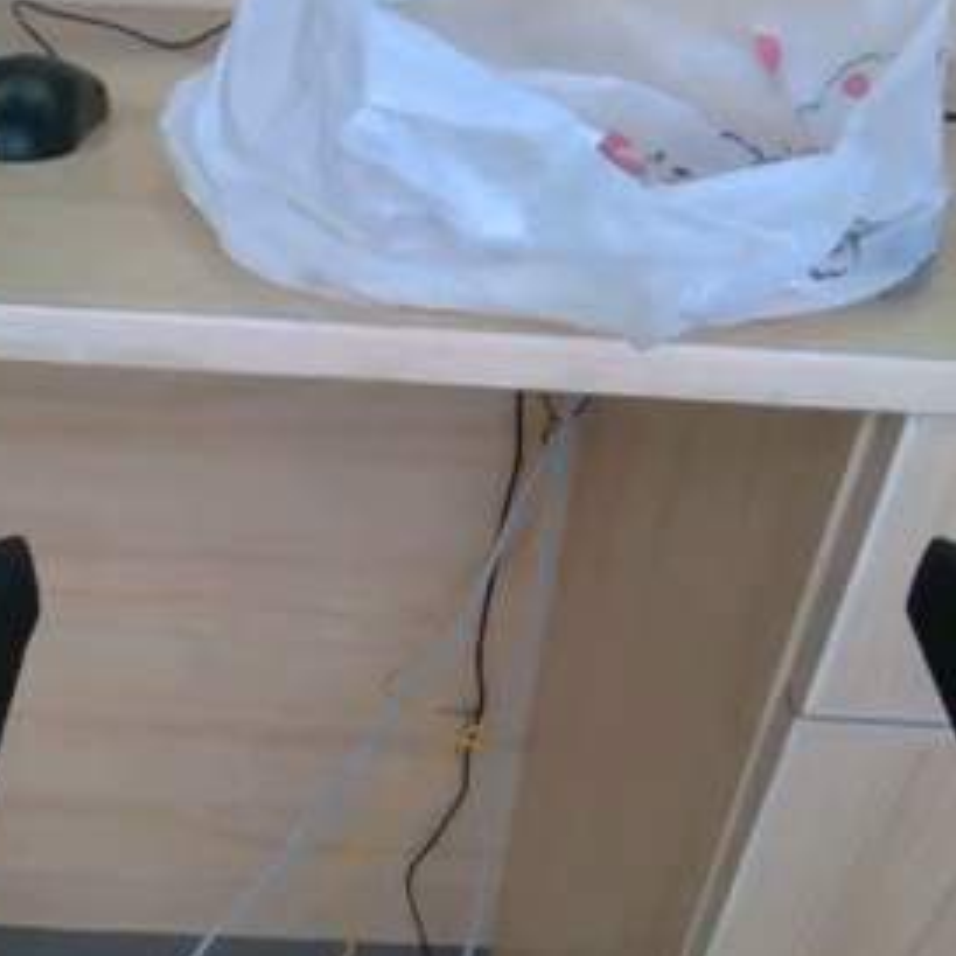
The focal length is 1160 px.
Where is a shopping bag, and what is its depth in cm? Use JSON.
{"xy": [576, 127], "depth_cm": 26.6}
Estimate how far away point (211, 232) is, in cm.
41.7
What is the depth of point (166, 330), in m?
0.353
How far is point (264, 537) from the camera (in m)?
0.975
